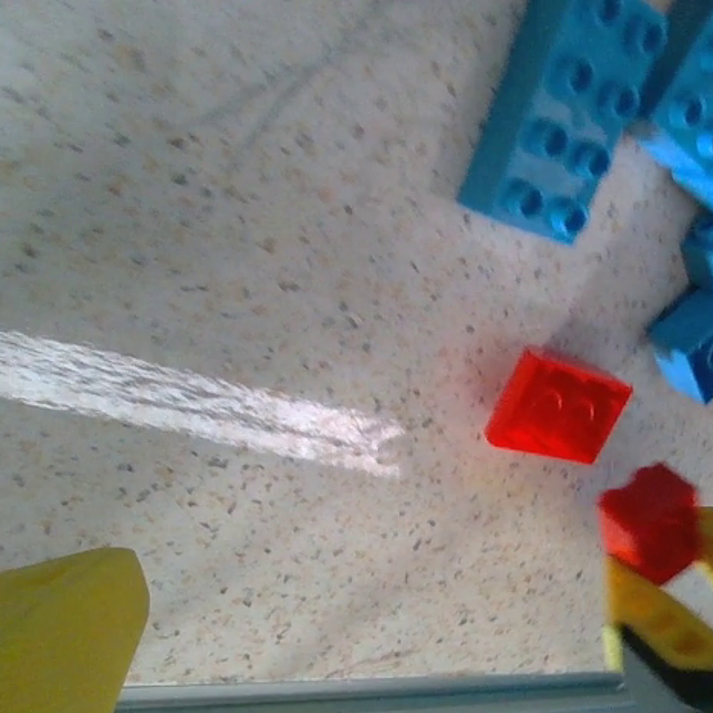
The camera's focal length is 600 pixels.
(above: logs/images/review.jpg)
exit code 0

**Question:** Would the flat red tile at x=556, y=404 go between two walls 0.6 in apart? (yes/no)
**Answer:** no

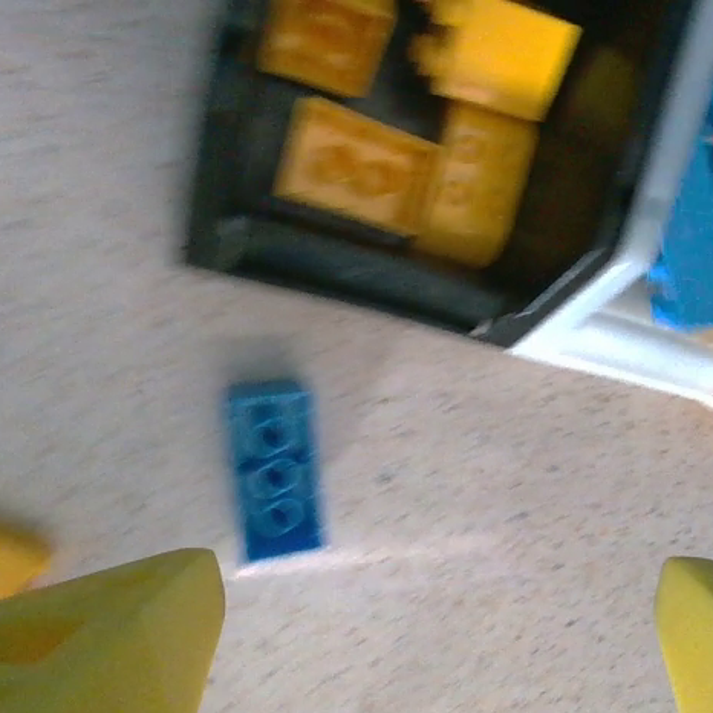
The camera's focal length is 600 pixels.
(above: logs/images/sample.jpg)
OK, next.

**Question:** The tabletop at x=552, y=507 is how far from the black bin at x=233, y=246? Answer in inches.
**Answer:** The estimated distance from the tabletop at x=552, y=507 to the black bin at x=233, y=246 is 7.6 in.

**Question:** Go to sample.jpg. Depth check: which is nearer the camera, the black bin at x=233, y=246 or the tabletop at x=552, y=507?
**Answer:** Of the two, the black bin at x=233, y=246 and the tabletop at x=552, y=507, the one nearest the camera is the black bin.

